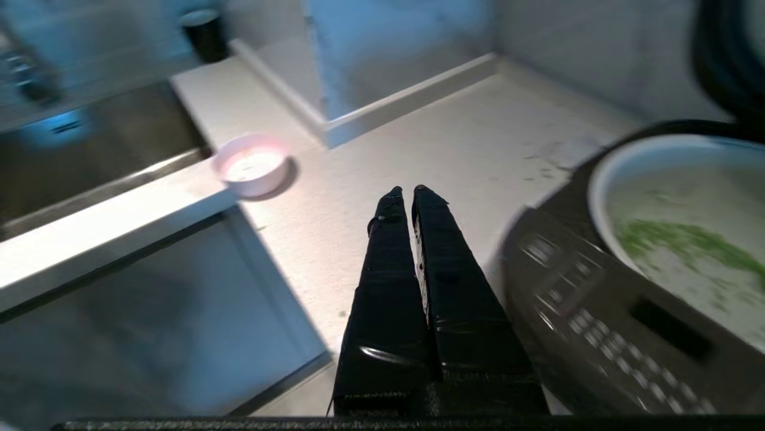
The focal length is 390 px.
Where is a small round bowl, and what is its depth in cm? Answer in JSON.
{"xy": [251, 163], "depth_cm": 66.0}
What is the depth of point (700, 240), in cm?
39.4
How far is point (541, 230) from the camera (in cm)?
27.8
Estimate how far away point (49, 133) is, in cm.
83.9
